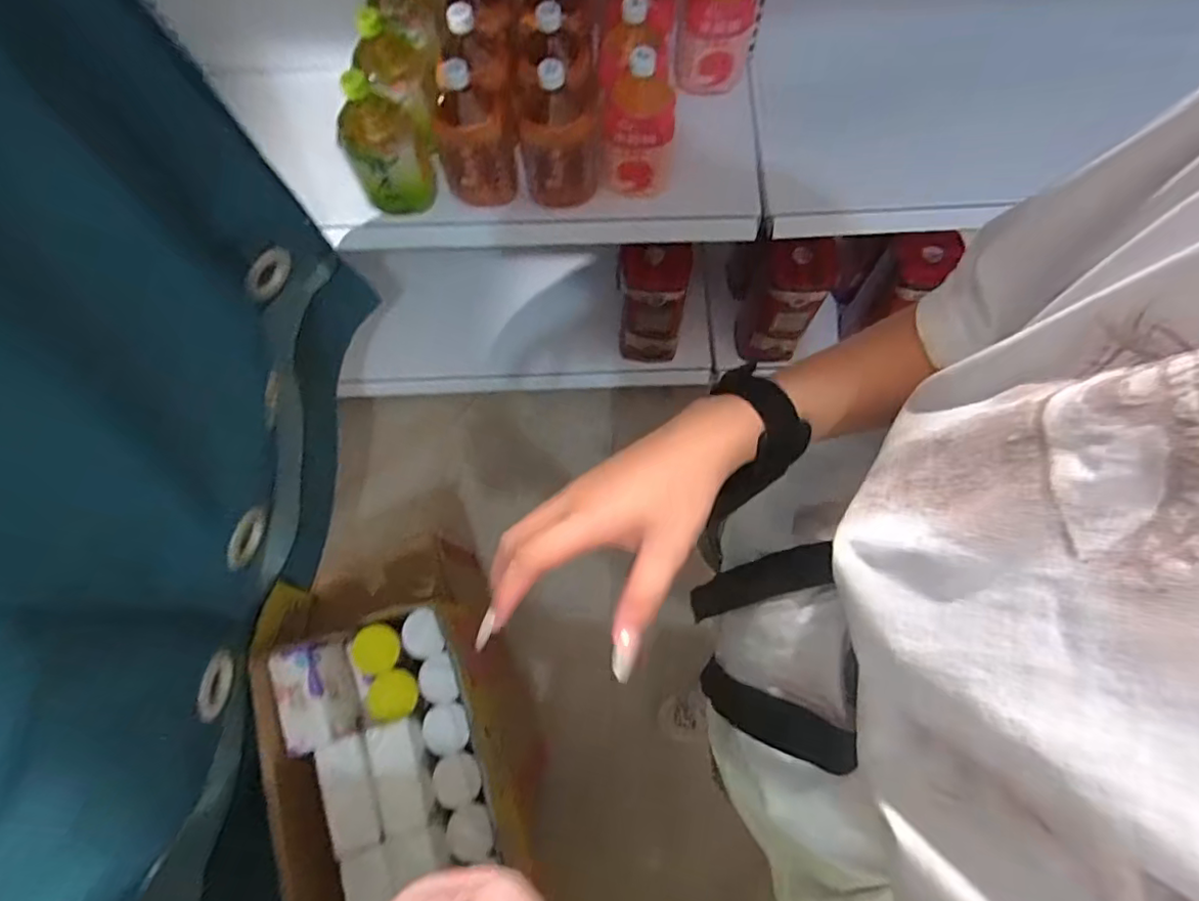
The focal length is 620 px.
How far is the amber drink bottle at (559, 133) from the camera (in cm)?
81.8
